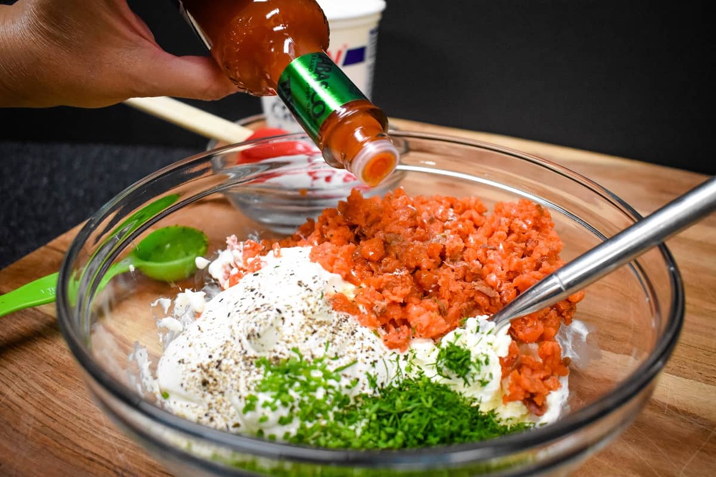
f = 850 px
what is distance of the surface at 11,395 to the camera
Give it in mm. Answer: 382 millimetres
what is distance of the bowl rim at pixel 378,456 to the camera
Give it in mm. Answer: 271 millimetres
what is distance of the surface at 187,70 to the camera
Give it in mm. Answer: 396 millimetres
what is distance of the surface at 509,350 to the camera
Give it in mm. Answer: 365 millimetres
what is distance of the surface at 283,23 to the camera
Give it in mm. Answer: 360 millimetres
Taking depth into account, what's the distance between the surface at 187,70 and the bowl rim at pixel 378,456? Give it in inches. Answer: 8.3 inches
